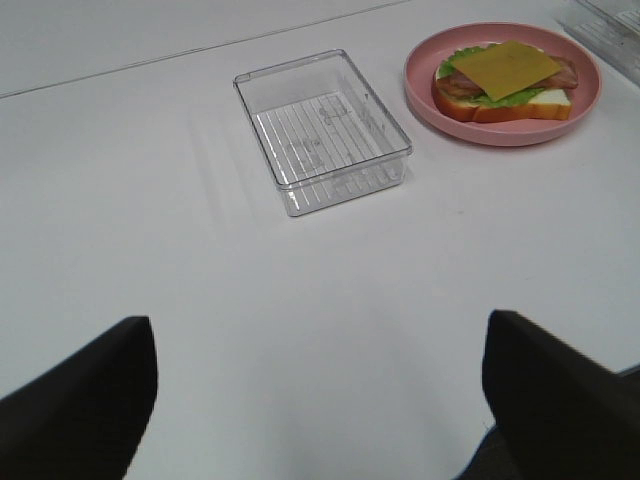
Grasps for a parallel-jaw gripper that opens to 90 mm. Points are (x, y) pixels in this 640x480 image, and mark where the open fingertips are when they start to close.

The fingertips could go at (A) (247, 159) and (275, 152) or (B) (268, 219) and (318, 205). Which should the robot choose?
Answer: A

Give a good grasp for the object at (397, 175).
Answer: [[344, 113], [387, 100]]

